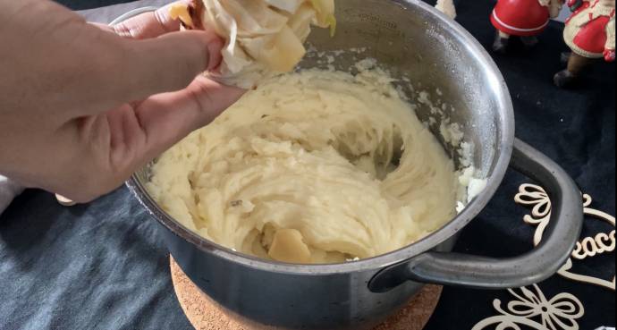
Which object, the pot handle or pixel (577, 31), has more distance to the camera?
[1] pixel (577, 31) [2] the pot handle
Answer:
[1] pixel (577, 31)
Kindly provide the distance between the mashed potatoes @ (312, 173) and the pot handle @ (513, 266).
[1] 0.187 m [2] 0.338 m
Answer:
[1] 0.187 m
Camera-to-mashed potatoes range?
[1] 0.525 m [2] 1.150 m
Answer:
[1] 0.525 m
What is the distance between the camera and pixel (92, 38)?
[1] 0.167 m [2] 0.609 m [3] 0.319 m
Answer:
[3] 0.319 m
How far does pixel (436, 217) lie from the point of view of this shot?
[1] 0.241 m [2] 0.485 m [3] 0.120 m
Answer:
[2] 0.485 m
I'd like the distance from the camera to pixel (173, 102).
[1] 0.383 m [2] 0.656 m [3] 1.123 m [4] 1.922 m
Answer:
[1] 0.383 m
